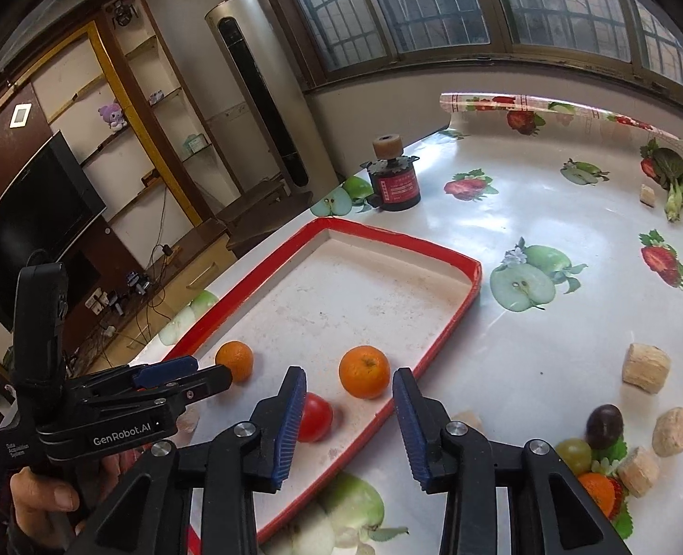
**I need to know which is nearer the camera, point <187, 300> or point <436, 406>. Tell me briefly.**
Point <436, 406>, by the look of it.

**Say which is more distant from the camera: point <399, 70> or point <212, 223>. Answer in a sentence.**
The more distant is point <212, 223>.

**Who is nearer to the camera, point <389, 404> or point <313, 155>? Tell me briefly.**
Point <389, 404>, by the look of it.

